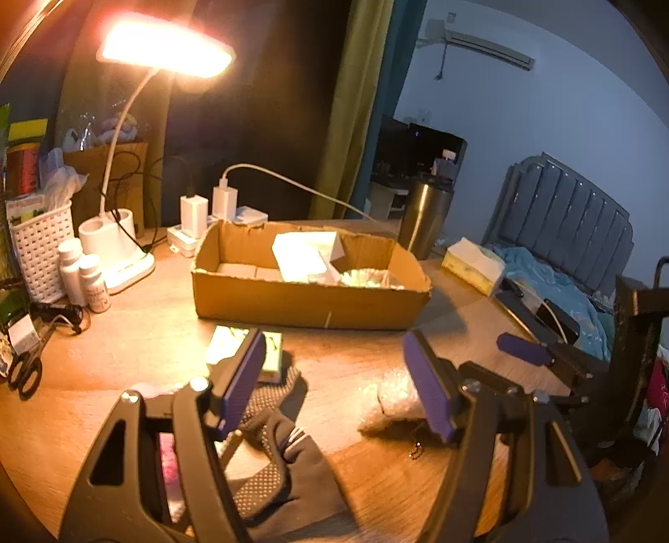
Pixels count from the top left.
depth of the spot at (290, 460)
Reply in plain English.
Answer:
I'd estimate 13.6 cm.
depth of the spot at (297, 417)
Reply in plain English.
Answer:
I'd estimate 18.5 cm.
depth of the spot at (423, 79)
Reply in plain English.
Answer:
I'd estimate 163.6 cm.
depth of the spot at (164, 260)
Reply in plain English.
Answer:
I'd estimate 32.5 cm.
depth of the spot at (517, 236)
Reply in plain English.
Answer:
I'd estimate 169.5 cm.
